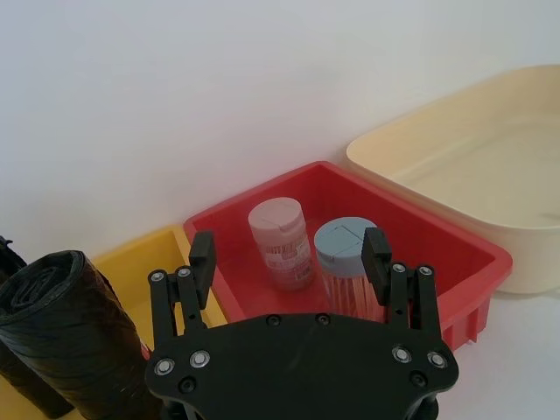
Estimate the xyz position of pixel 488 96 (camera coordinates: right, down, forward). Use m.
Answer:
(0.316, -0.173, 0.514)

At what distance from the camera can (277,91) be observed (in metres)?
0.38

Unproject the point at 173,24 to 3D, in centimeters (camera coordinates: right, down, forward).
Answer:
(-9.5, -16.8, 30.6)

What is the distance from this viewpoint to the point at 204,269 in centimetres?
15.5

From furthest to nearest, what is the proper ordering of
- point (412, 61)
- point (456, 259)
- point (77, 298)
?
point (412, 61)
point (456, 259)
point (77, 298)

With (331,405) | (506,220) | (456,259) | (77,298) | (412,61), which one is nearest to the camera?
(331,405)

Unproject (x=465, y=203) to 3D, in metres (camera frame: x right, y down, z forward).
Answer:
(0.224, -0.009, 0.410)

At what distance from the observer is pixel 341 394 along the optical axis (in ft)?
0.31

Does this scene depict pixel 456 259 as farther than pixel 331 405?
Yes

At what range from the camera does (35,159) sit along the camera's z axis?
289 mm

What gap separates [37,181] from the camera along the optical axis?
29.5 cm

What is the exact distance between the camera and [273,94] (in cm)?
37.6

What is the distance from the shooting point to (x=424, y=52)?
1.501ft

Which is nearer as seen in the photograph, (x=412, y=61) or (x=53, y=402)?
(x=53, y=402)

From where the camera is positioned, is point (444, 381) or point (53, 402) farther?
point (53, 402)

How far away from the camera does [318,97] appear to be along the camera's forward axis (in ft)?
1.33

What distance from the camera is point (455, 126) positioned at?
19.78 inches

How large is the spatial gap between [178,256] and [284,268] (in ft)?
0.41

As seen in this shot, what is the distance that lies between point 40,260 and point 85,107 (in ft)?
0.57

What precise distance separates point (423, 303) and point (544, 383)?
0.564ft

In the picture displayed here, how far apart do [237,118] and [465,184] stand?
0.983 ft

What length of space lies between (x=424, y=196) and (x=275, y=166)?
0.18 meters

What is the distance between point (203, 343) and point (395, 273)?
0.282 ft
